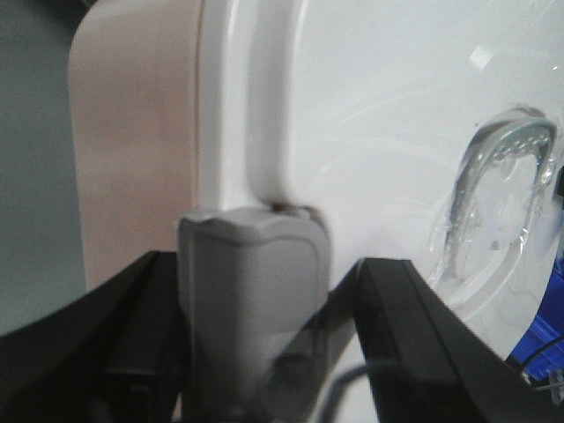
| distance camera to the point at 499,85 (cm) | 15.4 |
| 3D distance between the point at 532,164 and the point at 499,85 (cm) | 5.7 |
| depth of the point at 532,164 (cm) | 19.1 |
